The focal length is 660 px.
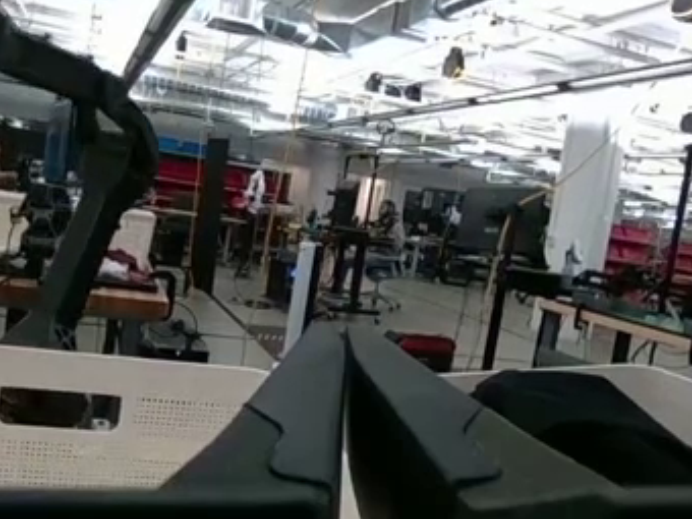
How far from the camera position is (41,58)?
0.57 metres

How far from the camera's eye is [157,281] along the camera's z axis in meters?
2.07

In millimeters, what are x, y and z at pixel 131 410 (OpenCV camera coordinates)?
(-149, 104, 442)

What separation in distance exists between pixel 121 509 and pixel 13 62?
596 mm

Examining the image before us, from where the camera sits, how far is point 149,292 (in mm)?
1929

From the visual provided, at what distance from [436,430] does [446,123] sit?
5.88 metres

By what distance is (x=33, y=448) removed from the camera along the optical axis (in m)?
0.42

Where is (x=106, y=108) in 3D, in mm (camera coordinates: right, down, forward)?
(-247, -156, 653)

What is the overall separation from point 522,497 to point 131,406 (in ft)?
1.39

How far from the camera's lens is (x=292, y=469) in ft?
0.20

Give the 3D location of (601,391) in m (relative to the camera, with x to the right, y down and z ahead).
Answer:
(0.173, 0.090, 0.472)

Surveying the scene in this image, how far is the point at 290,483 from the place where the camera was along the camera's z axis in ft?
0.19

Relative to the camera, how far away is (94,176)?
2.284ft

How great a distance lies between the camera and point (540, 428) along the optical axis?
428 millimetres

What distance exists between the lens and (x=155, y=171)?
0.73 meters

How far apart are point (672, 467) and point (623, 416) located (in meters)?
0.04
